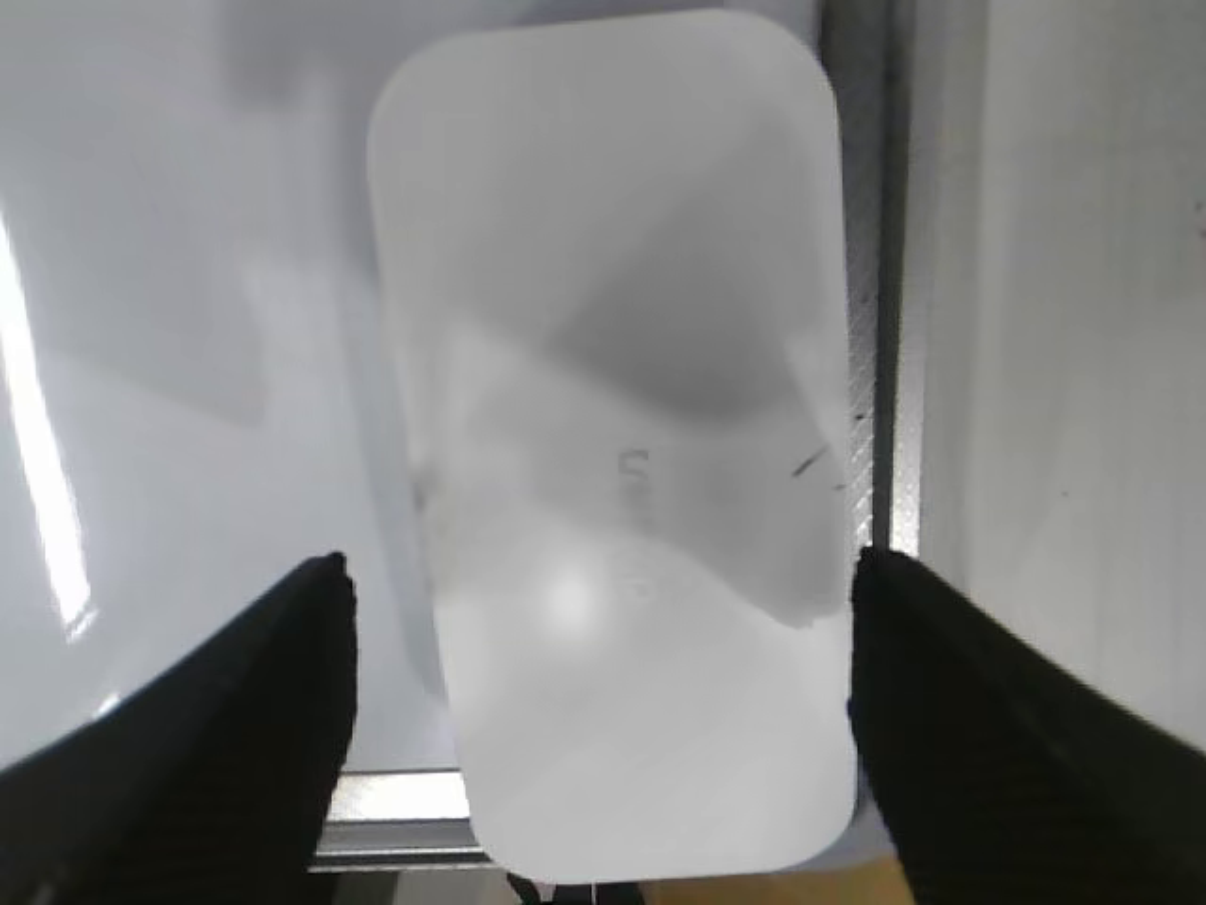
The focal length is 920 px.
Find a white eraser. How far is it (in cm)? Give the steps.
Location: (613, 434)
Edge pixels: (411, 465), (848, 431)
Size in pixels = √((848 − 411)² + (465 − 431)²) = 438 px
Physical size ≈ 6.0 cm
Depth = focal length × physical size / size in pixels = 920 × 6.0 / 438 = 12.6 cm
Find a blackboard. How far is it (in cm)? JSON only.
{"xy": [170, 378], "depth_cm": 15.8}
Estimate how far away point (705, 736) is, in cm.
13.9
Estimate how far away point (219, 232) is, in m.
0.15
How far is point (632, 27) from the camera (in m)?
0.12
